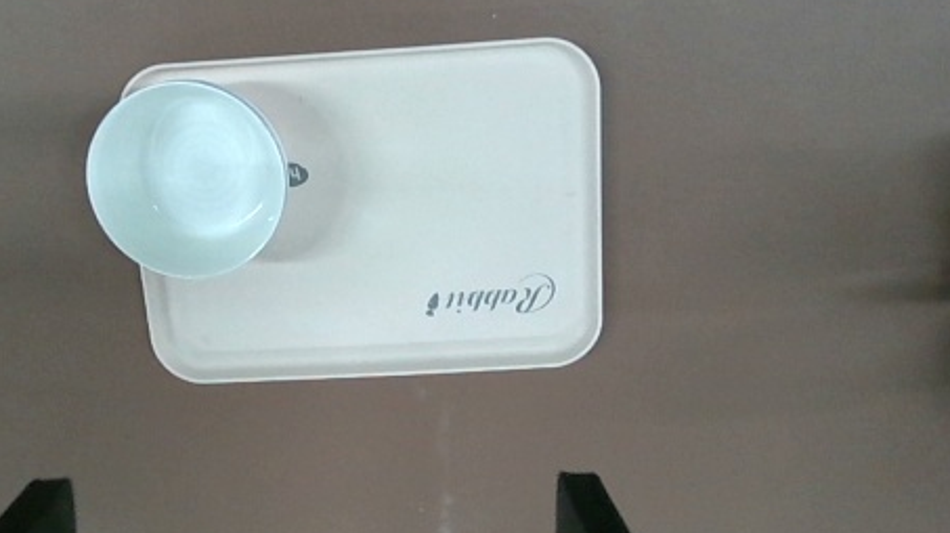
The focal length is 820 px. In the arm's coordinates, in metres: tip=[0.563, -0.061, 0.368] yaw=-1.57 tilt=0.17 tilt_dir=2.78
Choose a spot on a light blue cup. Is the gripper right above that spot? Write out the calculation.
Light blue cup: at (185, 164)
Spot straight below the gripper: (390, 136)
Offset right in the picture ≈ -0.131 m
Offset up in the picture ≈ -0.013 m
Picture right, in the arm's axes = (cos(yaw), sin(yaw)) = (cos(-1.57), sin(-1.57)) = (0.001, -1.000)
Picture up, in the arm's axes = (-sin(yaw), cos(yaw)) = (1.000, 0.001)
Move = offset right × picture right + offset up × picture up = -0.131 × (0.001, -1.000) + (-0.013) × (1.000, 0.001) = (-0.013, 0.131) m
Target = tip + move = (0.563, -0.061) + (-0.013, 0.131) = (0.550, 0.070) m
Distance to move = √((-0.013)² + 0.131²) = 0.132 m
Lined up (within 0.02 m)? 0.132 ≥ 0.02, so no
